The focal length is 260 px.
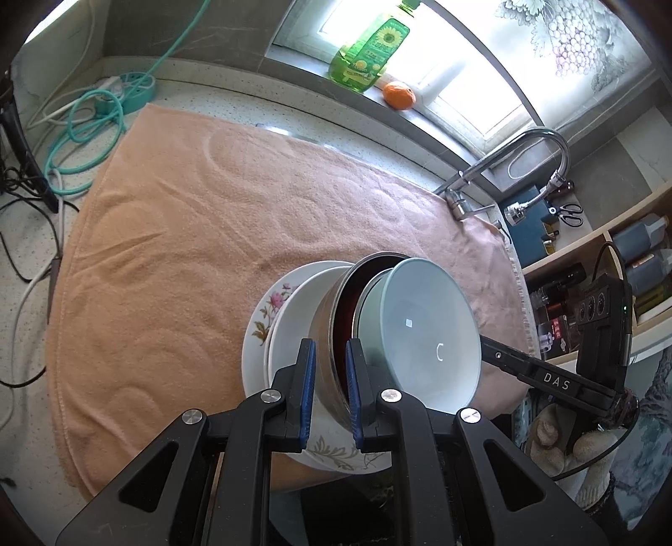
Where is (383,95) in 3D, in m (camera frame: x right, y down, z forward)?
(0.120, -0.423, 0.479)

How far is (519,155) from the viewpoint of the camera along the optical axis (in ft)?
2.028

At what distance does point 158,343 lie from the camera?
0.172m

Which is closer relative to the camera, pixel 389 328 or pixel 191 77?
pixel 389 328

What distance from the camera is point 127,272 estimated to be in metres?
0.175

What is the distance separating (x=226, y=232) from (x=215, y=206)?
0.034 m

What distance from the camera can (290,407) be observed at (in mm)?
75

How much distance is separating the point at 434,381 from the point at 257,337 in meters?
0.135

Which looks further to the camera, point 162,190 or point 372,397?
point 162,190

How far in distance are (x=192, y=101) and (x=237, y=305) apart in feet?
1.233

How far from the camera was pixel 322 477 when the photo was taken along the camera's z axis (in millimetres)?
192

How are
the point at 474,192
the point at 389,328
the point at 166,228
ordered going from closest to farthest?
the point at 389,328, the point at 166,228, the point at 474,192

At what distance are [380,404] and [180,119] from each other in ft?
1.243

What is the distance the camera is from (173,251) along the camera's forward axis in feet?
0.666

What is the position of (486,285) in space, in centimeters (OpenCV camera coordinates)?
(31.9, 1.3, 46.3)

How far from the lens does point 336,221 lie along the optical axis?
31.3 cm

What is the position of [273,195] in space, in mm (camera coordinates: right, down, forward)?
(-66, -95, 280)

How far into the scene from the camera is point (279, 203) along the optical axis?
280mm

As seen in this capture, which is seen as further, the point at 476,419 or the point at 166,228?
the point at 166,228

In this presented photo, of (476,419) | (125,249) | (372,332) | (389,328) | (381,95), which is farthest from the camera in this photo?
(381,95)

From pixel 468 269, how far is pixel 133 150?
0.561 meters

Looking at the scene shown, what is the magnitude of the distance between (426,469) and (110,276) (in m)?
0.251

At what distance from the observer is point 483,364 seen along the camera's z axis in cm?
37.6
